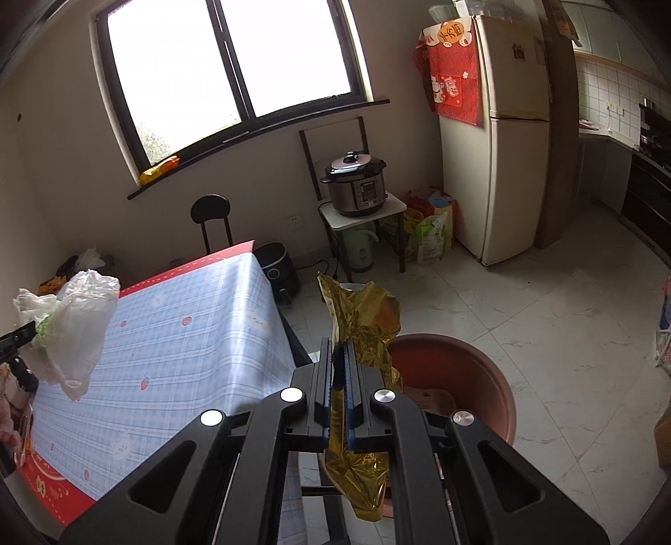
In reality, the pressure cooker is 27.0 cm wide.
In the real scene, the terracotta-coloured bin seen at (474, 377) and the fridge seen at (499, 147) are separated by 107.1 cm, point to point.
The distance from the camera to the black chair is 104.3 cm.
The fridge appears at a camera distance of 87.3 cm.
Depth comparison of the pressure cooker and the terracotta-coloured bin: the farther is the pressure cooker.
